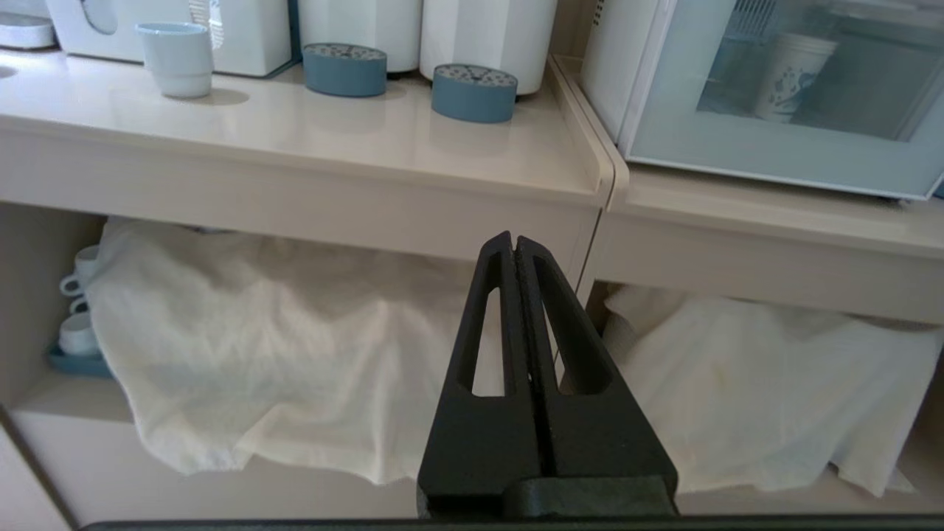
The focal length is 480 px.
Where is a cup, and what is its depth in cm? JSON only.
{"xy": [793, 77], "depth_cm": 60.6}
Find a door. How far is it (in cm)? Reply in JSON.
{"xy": [737, 151], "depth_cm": 55.8}
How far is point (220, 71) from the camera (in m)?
0.692
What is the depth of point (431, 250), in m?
0.551
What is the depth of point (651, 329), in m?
0.755
